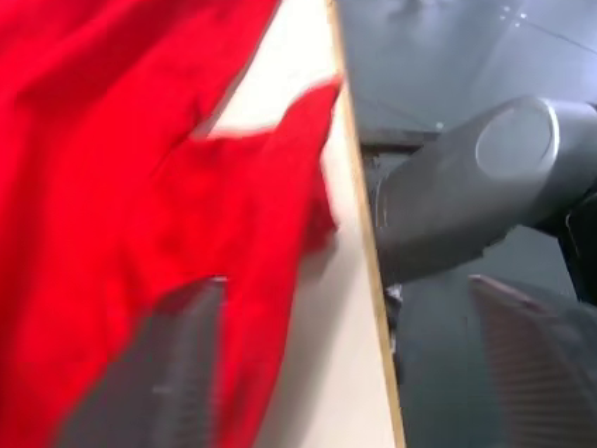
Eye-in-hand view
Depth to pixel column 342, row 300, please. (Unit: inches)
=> 7.3 inches
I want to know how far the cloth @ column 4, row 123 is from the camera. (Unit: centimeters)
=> 20.3 centimeters
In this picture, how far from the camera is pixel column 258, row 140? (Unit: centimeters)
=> 20.9 centimeters
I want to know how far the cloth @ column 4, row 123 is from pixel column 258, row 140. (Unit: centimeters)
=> 9.4 centimeters
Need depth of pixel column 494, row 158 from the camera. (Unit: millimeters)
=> 398 millimeters
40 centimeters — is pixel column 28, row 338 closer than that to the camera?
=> Yep
